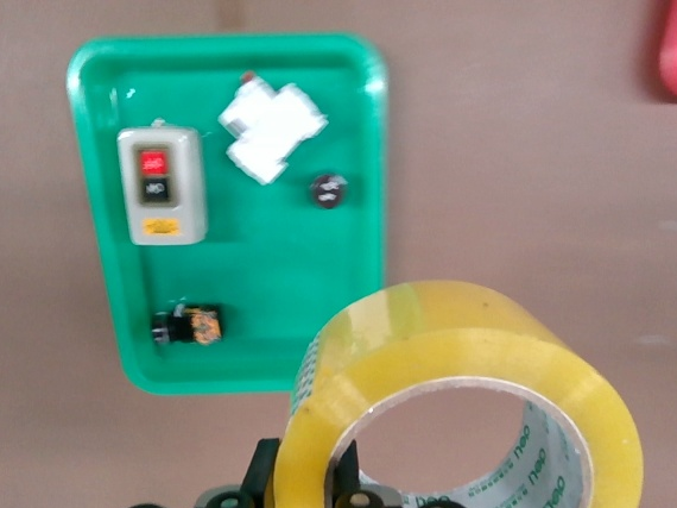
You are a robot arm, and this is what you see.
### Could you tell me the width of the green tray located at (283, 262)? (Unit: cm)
about 26.2 cm

